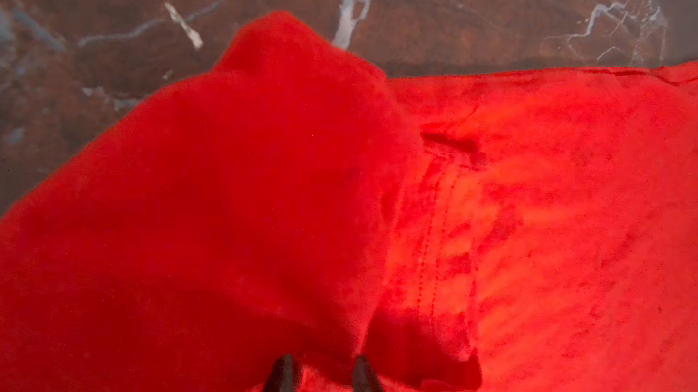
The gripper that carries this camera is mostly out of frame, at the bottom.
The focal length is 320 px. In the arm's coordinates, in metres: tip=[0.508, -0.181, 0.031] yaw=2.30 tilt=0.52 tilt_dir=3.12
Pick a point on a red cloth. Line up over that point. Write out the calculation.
Red cloth: pixel (601, 164)
Going straight down, the gripper lands at: (303, 350)
Offset right in the picture ≈ 0.147 m
Offset up in the picture ≈ 0.058 m
Picture right, in the arm's axes = (cos(yaw), sin(yaw)) = (cos(2.30), sin(2.30)) = (-0.666, 0.746)
Picture up, in the arm's axes = (-sin(yaw), cos(yaw)) = (-0.746, -0.666)
Move = offset right · picture right + offset up · picture up = 0.147 · (-0.666, 0.746) + 0.058 · (-0.746, -0.666) = (-0.141, 0.071) m
New position = tip + move = (0.508, -0.181) + (-0.141, 0.071) = (0.367, -0.110) m
Distance to move = √((-0.141)² + 0.071²) = 0.158 m
Lined up before moving (within 0.02 m)? 0.158 ≥ 0.02, so no
